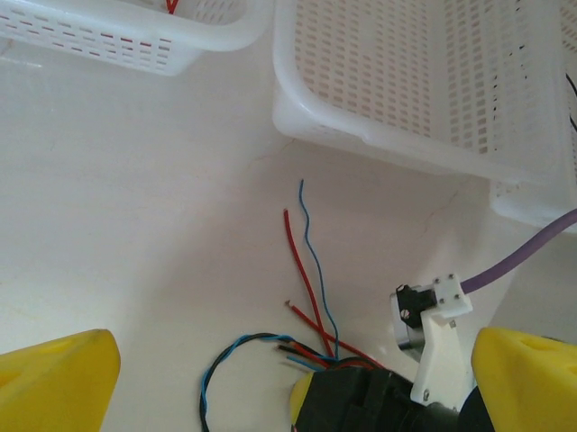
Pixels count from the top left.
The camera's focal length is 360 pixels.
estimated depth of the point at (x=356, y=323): 30 cm
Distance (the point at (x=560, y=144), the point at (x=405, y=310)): 21 cm
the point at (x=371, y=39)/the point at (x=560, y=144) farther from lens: the point at (x=371, y=39)
